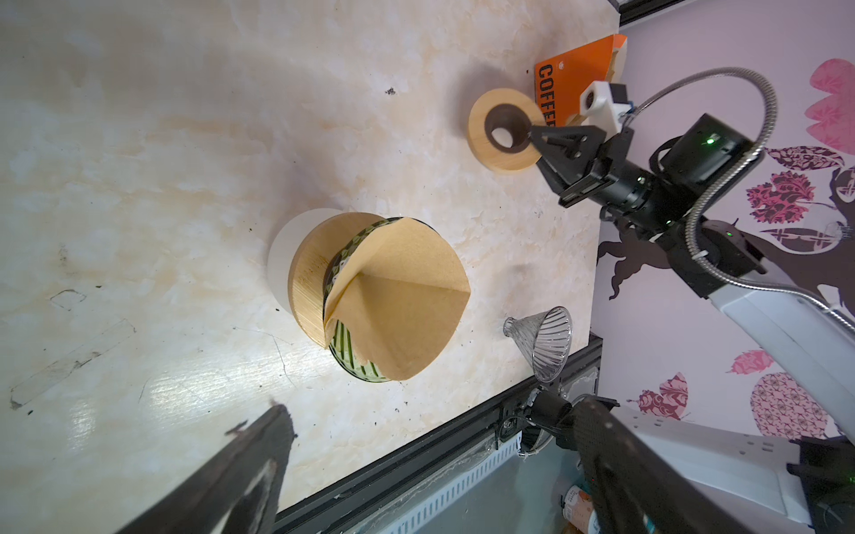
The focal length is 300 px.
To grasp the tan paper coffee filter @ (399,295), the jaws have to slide left.
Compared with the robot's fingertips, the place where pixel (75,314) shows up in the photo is higher.
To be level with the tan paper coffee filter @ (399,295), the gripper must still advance 12.8 cm.
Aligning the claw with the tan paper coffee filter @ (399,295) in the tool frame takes 2.2 cm to the left and 4.0 cm down.
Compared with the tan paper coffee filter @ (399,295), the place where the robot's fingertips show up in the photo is lower.
